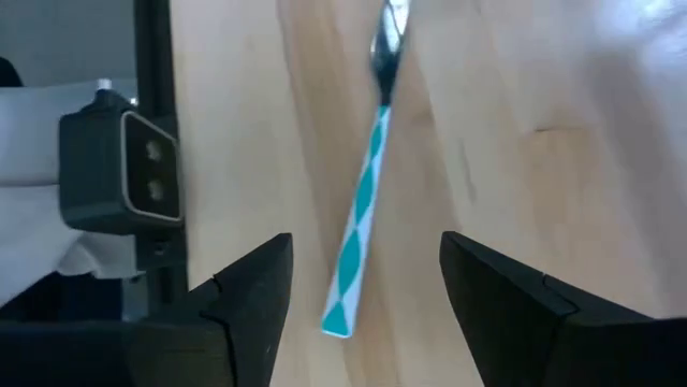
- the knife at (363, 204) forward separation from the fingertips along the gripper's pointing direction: 6.6 centimetres
